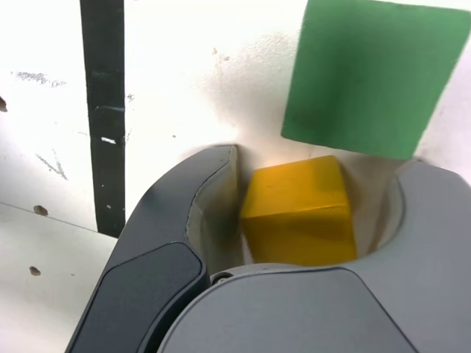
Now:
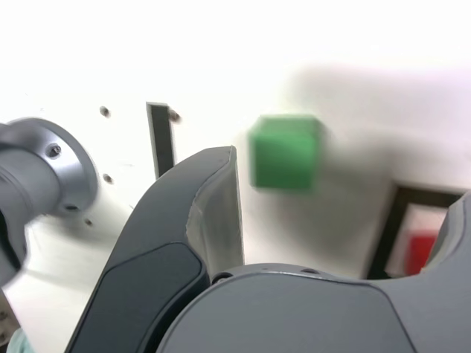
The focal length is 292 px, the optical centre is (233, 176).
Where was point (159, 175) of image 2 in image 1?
[94, 107]
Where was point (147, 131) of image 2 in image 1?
[76, 11]
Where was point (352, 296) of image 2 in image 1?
on the gripper
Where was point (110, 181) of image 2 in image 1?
[3, 106]
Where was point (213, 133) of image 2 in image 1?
[205, 30]
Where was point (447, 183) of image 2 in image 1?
out of view
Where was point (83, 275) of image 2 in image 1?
out of view
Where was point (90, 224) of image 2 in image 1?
out of view
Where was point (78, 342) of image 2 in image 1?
on the gripper
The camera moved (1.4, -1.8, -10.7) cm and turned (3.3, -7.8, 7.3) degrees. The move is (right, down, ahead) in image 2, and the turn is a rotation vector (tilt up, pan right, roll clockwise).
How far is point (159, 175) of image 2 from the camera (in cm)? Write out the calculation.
Match in image 1: (94, 107)
Lens distortion: small
With the camera's turn undone = (94, 107) rotated by (-3.3, 7.8, -7.3) degrees = (135, 142)
Shift in y = 142 - 175 = -33 px
Pixels from centre = 142 - 176 = -34 px
Depth = (focal length * move down - pixels from centre * move ahead) / shift = (292 * (-1.8) - (-34) * (-10.7)) / (-33) = (-525.6 - 363.8) / (-33) = -889.4 / (-33) = 27.0 cm
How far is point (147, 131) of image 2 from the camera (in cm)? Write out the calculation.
Match in image 1: (76, 11)
Lens distortion: small
With the camera's turn undone = (76, 11) rotated by (-3.3, 7.8, -7.3) degrees = (111, 59)
Shift in y = 59 - 131 = -72 px
Pixels from centre = 59 - 176 = -117 px
Depth = (focal length * move down - pixels from centre * move ahead) / shift = (292 * (-1.8) - (-117) * (-10.7)) / (-72) = (-525.6 - 1251.9) / (-72) = -1777.5 / (-72) = 24.7 cm
